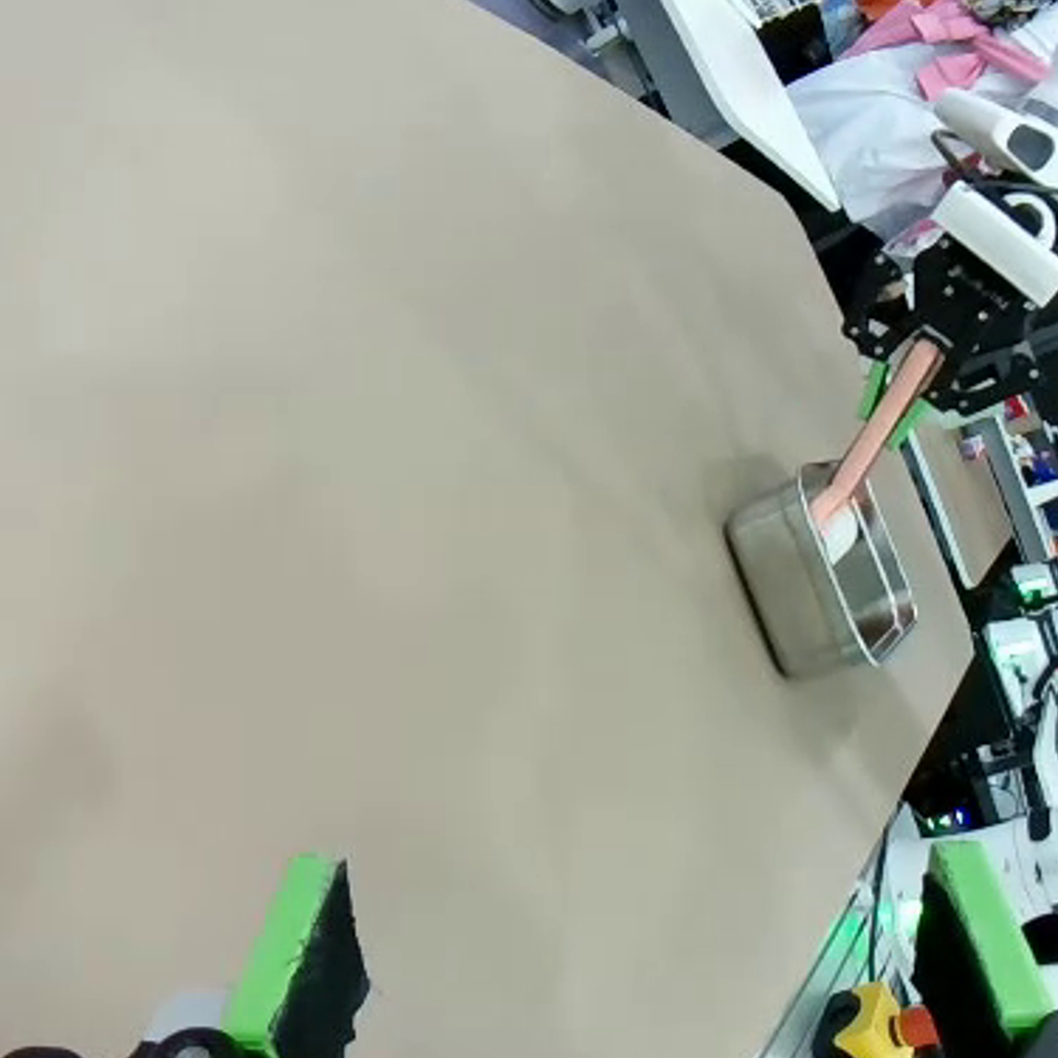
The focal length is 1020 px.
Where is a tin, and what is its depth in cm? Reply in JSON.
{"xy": [811, 576], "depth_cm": 56.7}
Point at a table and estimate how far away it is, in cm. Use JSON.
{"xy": [232, 404], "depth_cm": 29.7}
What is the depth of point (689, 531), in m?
0.561
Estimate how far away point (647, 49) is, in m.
1.241
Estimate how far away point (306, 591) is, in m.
0.300
